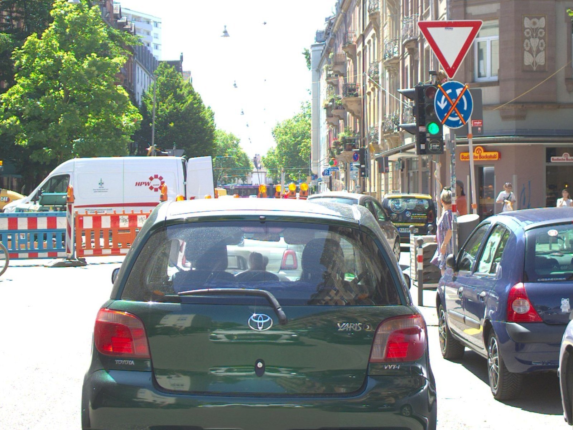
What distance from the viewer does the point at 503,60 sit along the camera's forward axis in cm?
4132

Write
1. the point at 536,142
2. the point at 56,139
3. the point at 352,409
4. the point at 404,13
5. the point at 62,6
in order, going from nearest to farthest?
1. the point at 352,409
2. the point at 536,142
3. the point at 56,139
4. the point at 62,6
5. the point at 404,13

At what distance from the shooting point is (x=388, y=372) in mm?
5367

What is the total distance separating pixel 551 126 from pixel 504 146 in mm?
1623

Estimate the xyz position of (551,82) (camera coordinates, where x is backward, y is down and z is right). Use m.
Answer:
(-39.90, -4.27, 8.61)

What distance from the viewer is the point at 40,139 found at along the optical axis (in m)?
46.7

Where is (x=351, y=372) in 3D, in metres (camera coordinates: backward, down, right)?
(-5.33, 0.68, 0.28)

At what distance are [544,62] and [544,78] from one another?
1.69 ft

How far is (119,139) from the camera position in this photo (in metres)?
46.7

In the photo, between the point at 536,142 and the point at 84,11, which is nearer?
the point at 536,142

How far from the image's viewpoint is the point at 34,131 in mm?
45138

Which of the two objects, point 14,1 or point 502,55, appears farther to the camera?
point 14,1

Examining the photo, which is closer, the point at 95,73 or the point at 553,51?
the point at 553,51

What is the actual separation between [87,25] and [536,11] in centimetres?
1670

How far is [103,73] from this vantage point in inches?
1805

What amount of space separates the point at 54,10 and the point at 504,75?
19.9m

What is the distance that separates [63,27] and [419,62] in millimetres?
15548

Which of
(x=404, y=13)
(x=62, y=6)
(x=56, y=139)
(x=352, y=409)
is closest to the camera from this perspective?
(x=352, y=409)

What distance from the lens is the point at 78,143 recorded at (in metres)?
46.5

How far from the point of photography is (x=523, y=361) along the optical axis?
9.28 meters

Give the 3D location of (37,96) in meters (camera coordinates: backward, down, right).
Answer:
(-45.68, -4.39, -9.31)

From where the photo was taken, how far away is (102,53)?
46.8m

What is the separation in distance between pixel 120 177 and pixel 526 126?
13293 millimetres
